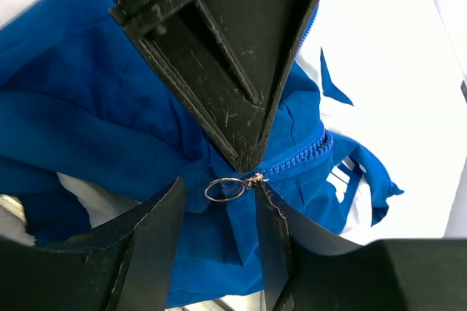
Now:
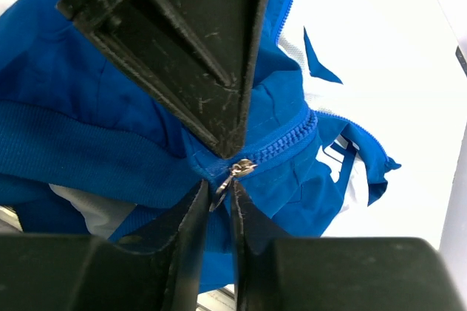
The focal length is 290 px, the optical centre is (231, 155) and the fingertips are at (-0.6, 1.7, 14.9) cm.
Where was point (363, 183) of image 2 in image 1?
[367, 206]
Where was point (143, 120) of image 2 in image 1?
[160, 121]
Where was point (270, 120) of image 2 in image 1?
[287, 139]
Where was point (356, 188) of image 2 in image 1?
[359, 210]
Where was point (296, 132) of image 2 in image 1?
[309, 151]
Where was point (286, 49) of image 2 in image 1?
[303, 67]
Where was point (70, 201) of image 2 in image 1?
[77, 195]
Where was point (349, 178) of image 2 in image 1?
[353, 199]
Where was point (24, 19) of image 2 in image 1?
[57, 11]
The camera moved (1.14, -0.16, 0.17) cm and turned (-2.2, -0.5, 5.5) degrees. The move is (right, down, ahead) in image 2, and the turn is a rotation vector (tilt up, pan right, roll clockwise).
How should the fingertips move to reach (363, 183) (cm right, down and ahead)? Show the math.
Same point in image 1: (367, 206)
Lens distortion: small
Corrected for the turn = (367, 206) rotated by (2.2, 0.5, -5.5) degrees = (373, 181)
Shift in x = 373 − 363 = 10 px
Pixels from centre = 373 − 231 = 142 px
Depth = (focal length × move right − pixels from centre × move ahead) / shift = (290 × 1.14 − 142 × 0.17) / 10 = (330.6 − 24.14) / 10 = 306.46 / 10 = 30.6 cm
Right of the camera = (x − centre x) × depth / focal length = (363 − 231) × 30.6 / 290 = 13.9 cm
Down from the camera = (y − centre y) × depth / focal length = (183 − 155) × 30.6 / 290 = 3.0 cm
From the fingertips = (right, down, depth) − fingertips = (13.9, 3.0, 30.6) − (-0.6, 1.7, 14.9) = (14.5, 1.3, 15.7) cm
Would closing now pinch that exact spot? no
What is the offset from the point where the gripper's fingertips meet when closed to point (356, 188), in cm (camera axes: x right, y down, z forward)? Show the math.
Same point in image 1: (359, 210)
Lens distortion: small
Corrected for the turn = (359, 210) rotated by (2.2, 0.5, -5.5) degrees = (365, 186)
Shift in x = 365 − 356 = 9 px, too small to triangulate
Depth by eye ≈ 30.1 cm
Right of the camera = (x − centre x) × depth / focal length = (356 − 231) × 30.1 / 290 = 13.0 cm
Down from the camera = (y − centre y) × depth / focal length = (188 − 155) × 30.1 / 290 = 3.4 cm
From the fingertips = (right, down, depth) − fingertips = (13.0, 3.4, 30.1) − (-0.6, 1.7, 14.9) = (13.6, 1.7, 15.2) cm
Would closing now pinch that exact spot? no
